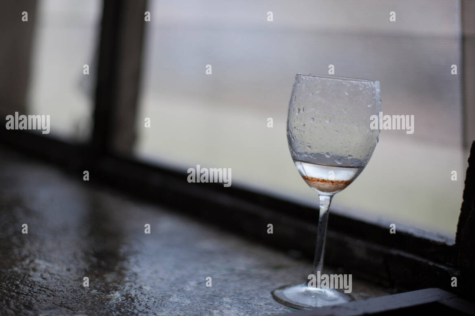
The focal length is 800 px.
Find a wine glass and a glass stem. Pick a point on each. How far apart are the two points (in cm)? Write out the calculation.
Wine glass: at (328, 156), depth ~ 60.3 cm
Glass stem: at (321, 232), depth ~ 64.0 cm
Gap across the image ~ 5.9 cm
Depth gap = 64.0 - 60.3 = 3.7 cm
Distance = sqrt(gap across the image**2 + depth gap**2) = sqrt(5.9**2 + 3.7**2) = 7.0 cm
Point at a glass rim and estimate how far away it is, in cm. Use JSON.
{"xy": [337, 77], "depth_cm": 59.9}
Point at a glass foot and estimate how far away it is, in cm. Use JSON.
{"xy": [309, 296], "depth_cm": 64.5}
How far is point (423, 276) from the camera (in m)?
0.682
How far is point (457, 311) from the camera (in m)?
0.597
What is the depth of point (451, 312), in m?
0.601
